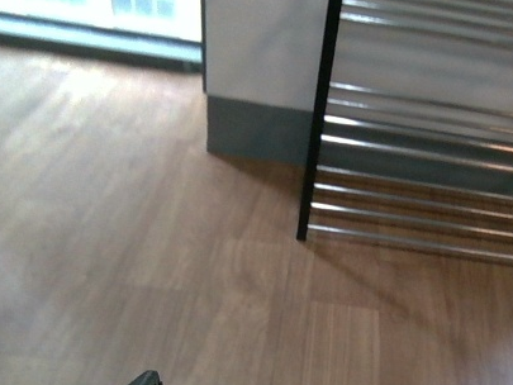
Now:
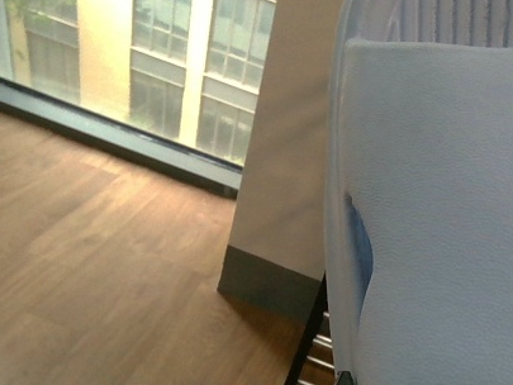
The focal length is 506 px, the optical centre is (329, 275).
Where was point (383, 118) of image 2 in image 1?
out of view
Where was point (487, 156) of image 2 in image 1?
out of view
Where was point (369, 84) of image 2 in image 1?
out of view
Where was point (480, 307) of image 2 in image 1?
out of view
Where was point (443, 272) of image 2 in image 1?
out of view
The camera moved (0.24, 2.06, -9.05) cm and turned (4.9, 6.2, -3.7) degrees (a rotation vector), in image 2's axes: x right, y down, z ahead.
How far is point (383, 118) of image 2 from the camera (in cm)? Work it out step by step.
In image 1: out of view, so can't triangulate
Estimated depth ≈ 9.6 cm
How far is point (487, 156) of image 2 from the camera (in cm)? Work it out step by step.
In image 1: out of view, so can't triangulate
Estimated depth ≈ 8.4 cm
